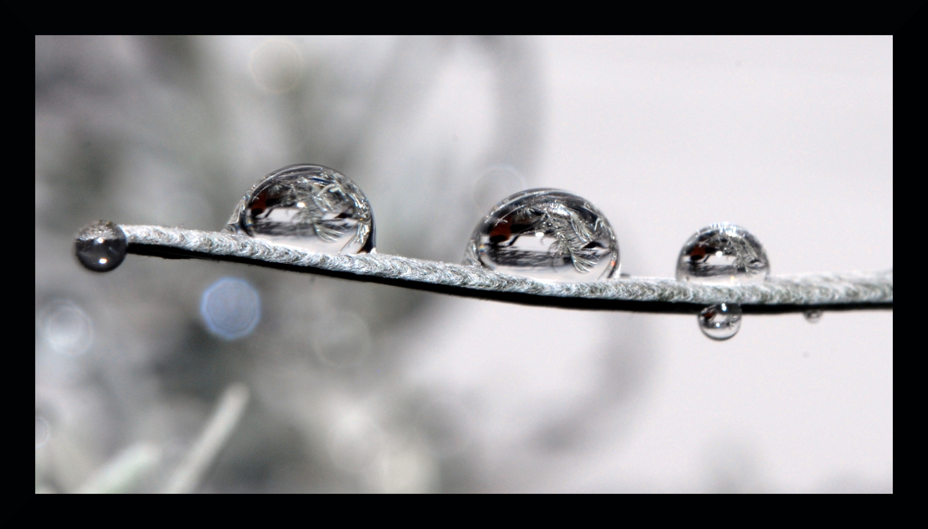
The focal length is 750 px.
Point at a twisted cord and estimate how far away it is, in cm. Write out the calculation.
Position in the image: (527, 286)
Edges: (132, 247), (889, 308)
Size in pixels = sqrt((889 - 132)^2 + (308 - 247)^2) = 759 px
True size: about 1.9 cm
Distance from the camera = focal length * true size / size in pixels = 750 * 1.9 / 759 = 1.9 cm
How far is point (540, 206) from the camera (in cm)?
2.5
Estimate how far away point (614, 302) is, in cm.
1.9
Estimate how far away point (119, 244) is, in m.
0.01
